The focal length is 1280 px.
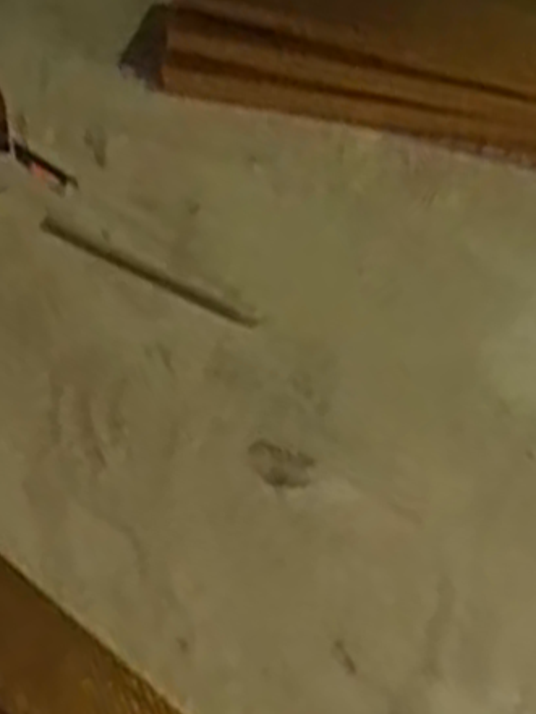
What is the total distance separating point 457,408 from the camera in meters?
0.638

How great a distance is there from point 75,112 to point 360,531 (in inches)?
11.86

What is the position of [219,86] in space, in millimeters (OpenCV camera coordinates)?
(-28, -157, 747)

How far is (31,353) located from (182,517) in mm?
118

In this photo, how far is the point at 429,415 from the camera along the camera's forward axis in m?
0.635

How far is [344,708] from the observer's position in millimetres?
563

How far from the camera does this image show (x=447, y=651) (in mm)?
578

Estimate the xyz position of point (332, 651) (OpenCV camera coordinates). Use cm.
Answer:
(2.9, 13.3, 57.6)

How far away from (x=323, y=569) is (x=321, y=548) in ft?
0.036

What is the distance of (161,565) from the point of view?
0.593 metres

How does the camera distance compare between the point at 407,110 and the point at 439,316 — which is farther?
the point at 407,110

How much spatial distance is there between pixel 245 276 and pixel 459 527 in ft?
0.578

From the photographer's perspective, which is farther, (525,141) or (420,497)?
(525,141)

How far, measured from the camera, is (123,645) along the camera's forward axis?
1.862 feet

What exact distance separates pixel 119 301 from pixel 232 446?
0.329 feet

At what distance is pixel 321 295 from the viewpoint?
26.29 inches

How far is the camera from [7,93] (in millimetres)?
732

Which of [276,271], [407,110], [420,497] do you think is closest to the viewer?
[420,497]

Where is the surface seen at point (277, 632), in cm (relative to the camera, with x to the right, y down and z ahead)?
(0.4, 12.4, 57.7)

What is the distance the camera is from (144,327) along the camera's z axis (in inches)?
25.86

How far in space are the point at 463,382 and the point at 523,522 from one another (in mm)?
79

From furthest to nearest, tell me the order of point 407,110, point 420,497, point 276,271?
point 407,110 → point 276,271 → point 420,497

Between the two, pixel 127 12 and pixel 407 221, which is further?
pixel 127 12
